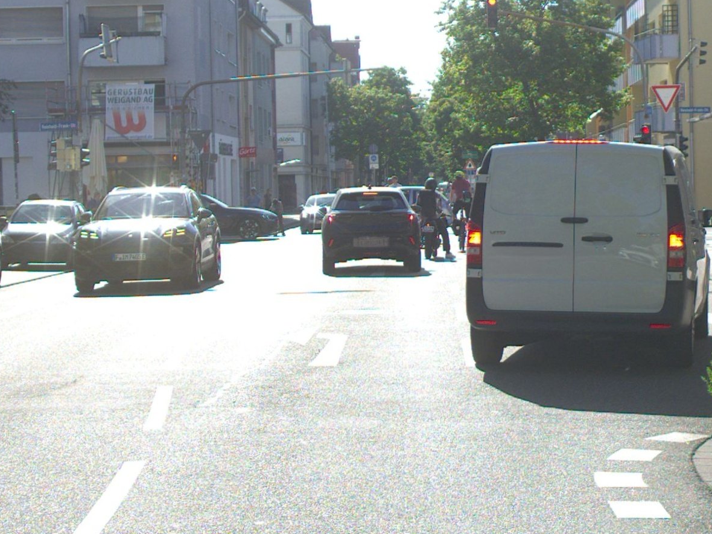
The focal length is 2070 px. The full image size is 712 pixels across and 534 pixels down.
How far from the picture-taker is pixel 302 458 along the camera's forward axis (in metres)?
11.9

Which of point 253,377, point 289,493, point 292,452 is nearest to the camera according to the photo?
point 289,493

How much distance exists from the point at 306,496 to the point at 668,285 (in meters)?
6.51

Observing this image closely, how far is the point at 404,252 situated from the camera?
1445 inches

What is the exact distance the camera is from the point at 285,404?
15.0 meters

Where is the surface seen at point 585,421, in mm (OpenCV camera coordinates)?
(1561, 1042, 14034)

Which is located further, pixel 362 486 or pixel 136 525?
pixel 362 486

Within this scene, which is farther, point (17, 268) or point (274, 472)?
point (17, 268)

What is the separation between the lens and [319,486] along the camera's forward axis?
10853 mm

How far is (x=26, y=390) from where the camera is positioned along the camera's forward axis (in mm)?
16708

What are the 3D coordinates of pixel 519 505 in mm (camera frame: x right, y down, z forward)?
(812, 1176, 10269)

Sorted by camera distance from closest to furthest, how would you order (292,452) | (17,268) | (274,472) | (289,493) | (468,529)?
1. (468,529)
2. (289,493)
3. (274,472)
4. (292,452)
5. (17,268)

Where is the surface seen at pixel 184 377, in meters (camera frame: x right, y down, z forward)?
(-1.43, 0.92, 17.36)

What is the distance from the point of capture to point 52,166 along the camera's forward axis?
7936 centimetres

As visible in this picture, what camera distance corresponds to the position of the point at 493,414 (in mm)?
14233

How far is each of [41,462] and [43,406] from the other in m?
3.43

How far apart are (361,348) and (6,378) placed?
143 inches

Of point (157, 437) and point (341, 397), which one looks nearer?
point (157, 437)

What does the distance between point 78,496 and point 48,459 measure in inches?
48.7

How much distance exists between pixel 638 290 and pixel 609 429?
305 centimetres

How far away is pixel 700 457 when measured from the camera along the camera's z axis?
12036mm

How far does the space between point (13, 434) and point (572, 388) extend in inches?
183

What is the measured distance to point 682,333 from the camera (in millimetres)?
16188
